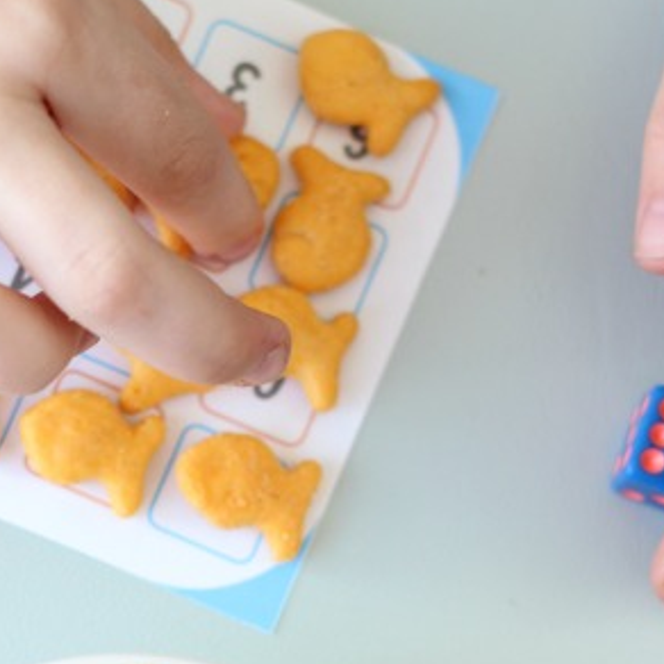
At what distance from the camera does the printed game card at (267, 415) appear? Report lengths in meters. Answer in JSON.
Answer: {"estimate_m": 0.403}
